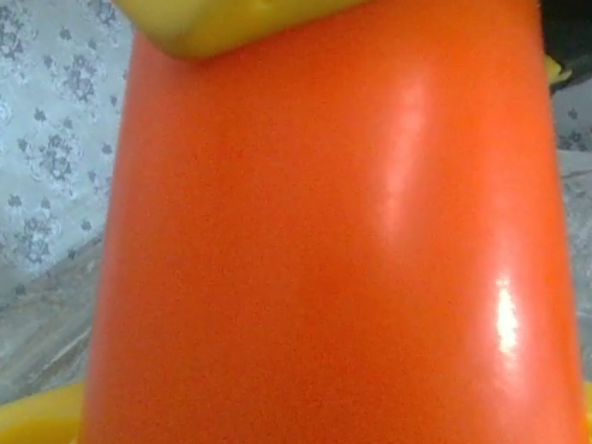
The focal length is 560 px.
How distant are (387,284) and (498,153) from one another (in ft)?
0.053

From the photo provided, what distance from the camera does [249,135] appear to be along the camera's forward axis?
4.9cm

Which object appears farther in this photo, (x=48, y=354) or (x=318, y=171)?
(x=48, y=354)

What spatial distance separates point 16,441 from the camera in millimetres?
70

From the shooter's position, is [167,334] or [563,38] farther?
[563,38]

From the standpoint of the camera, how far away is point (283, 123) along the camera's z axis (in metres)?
0.049

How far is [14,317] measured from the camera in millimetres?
524

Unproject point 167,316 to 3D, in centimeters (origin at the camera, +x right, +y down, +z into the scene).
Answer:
(-1.1, 0.8, 5.1)

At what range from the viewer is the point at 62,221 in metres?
0.597

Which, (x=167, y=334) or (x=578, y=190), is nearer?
(x=167, y=334)

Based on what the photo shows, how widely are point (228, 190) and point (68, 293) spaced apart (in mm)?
540

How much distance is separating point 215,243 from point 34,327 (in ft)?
1.692

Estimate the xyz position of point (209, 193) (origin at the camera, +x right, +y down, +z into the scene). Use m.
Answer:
(-0.008, -0.003, 0.050)

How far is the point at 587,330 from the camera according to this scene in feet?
1.266

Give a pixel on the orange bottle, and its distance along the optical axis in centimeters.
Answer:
(332,267), 4.8 centimeters

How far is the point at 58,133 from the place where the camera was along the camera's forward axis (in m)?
0.576

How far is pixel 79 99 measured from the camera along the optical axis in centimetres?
58.9

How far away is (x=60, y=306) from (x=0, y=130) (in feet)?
0.568
